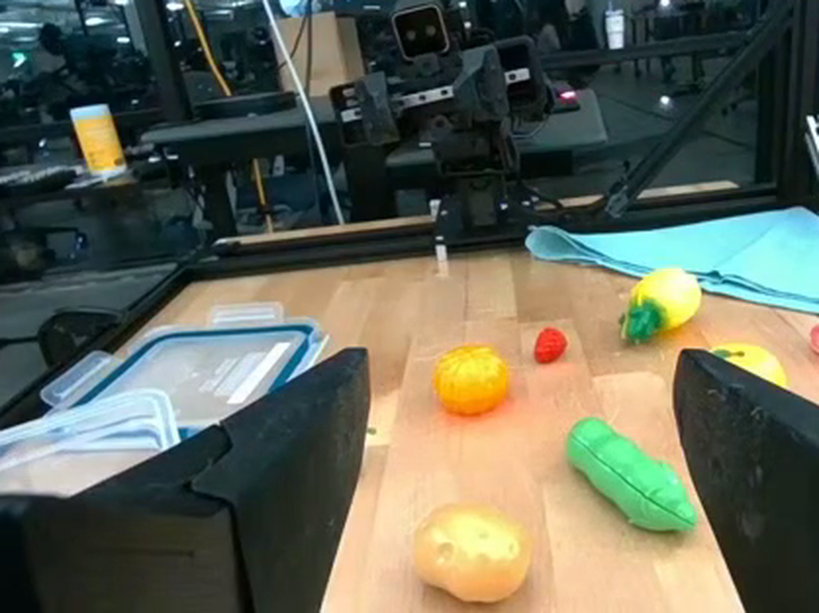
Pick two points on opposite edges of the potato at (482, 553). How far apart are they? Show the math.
True span ≈ 5.4 cm
Edges: (414, 553), (529, 553)
Span in the image = 529 - 414 = 115 px
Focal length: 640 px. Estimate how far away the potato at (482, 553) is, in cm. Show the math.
Distance from the camera = focal length × true span / span in the image = 640 × 5.4 / 115 = 30.1 cm
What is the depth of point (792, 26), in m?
0.657
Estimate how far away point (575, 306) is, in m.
0.572
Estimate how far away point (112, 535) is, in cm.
4.1
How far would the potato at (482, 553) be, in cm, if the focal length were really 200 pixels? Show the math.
Distance from the camera = focal length × true span / span in the image = 200 × 5.4 / 115 = 9.4 cm
